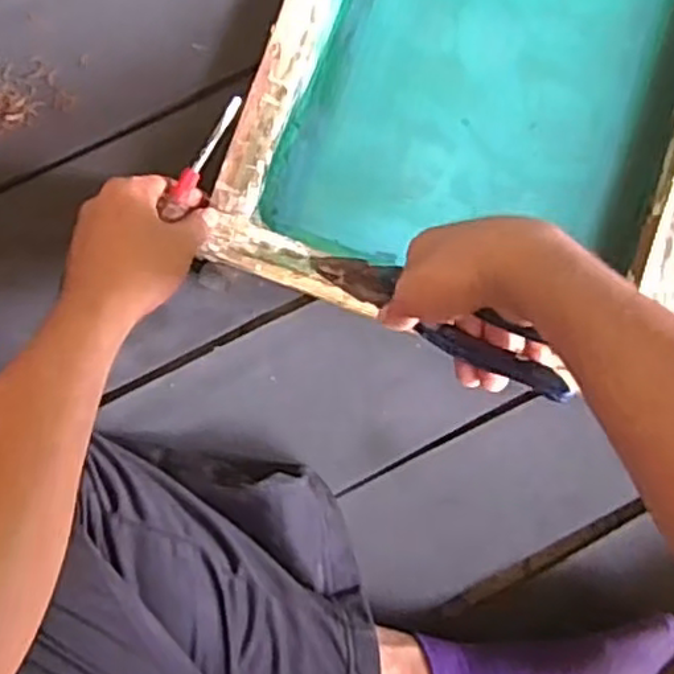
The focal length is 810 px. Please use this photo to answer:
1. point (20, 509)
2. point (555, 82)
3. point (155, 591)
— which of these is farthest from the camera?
point (555, 82)

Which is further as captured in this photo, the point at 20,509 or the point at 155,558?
the point at 155,558

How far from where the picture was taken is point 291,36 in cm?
58.4

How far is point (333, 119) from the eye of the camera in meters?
0.621

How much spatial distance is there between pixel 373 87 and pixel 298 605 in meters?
0.387

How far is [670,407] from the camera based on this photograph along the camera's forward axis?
0.340 meters

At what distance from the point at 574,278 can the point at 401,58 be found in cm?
31.8

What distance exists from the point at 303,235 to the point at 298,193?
0.109 ft

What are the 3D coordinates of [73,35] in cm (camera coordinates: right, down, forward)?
(-20.0, -22.9, 58.3)

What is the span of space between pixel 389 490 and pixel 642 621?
0.623 feet

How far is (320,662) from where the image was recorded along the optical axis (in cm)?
56.0

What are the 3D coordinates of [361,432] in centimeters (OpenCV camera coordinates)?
(1.7, 7.1, 62.7)

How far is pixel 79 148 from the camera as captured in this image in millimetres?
600

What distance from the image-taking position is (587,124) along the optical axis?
644 mm

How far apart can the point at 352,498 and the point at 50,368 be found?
0.908 ft

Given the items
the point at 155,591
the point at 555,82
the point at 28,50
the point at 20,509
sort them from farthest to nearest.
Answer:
the point at 555,82 > the point at 28,50 > the point at 155,591 > the point at 20,509

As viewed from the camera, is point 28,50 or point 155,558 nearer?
point 155,558

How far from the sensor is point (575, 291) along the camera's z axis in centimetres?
38.2

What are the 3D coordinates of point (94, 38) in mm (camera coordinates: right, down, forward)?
(-185, -227, 586)

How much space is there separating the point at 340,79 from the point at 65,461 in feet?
1.178

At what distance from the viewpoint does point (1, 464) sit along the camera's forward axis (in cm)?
39.8

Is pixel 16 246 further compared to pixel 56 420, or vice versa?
pixel 16 246

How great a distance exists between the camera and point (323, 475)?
62.3cm
